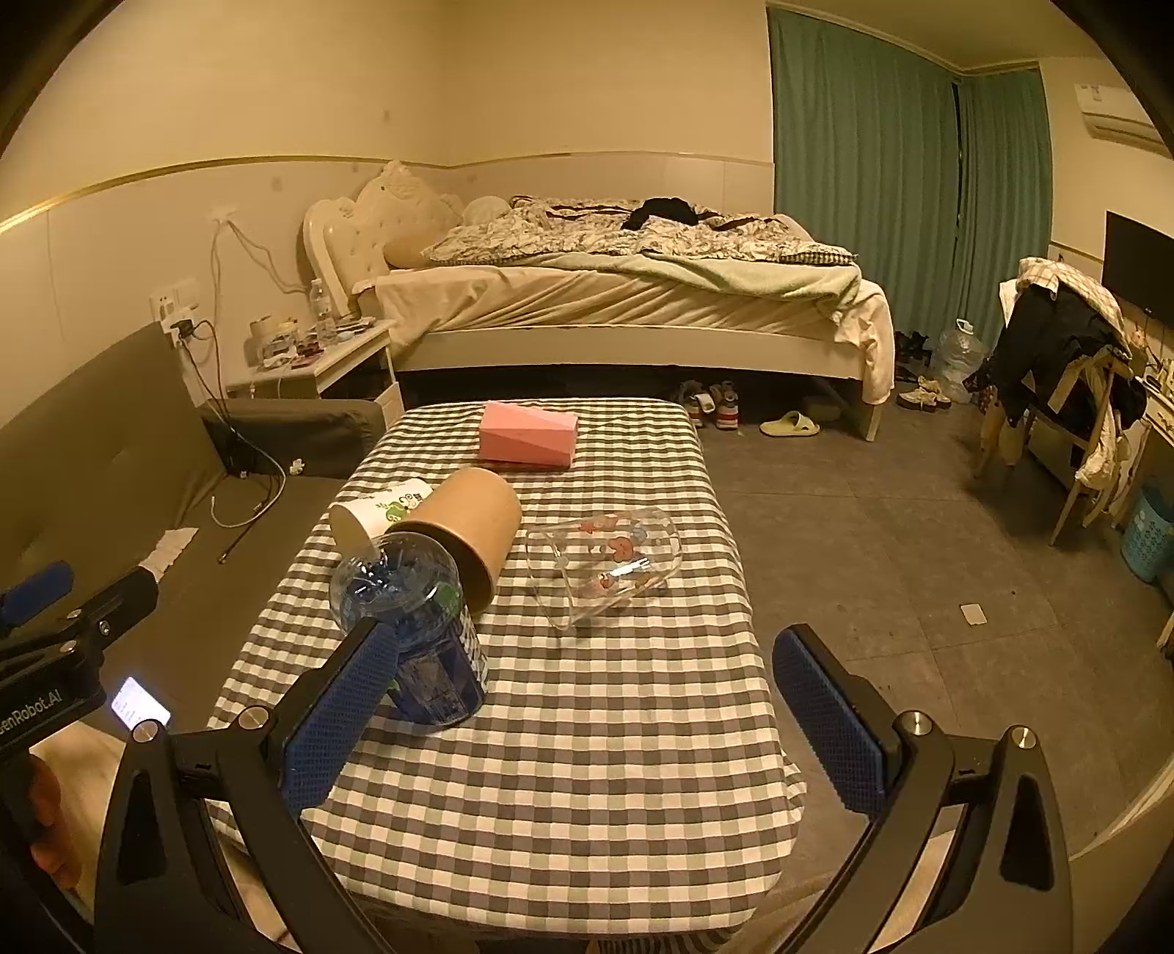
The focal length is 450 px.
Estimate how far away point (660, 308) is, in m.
1.37
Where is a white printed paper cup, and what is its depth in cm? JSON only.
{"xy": [378, 505], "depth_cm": 32.7}
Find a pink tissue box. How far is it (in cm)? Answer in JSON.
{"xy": [529, 434], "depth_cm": 45.3}
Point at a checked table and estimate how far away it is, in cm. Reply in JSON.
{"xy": [608, 734], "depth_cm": 24.2}
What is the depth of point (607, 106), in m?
2.03
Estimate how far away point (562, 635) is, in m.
0.30
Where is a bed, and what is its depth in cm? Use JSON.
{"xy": [624, 309], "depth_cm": 138.6}
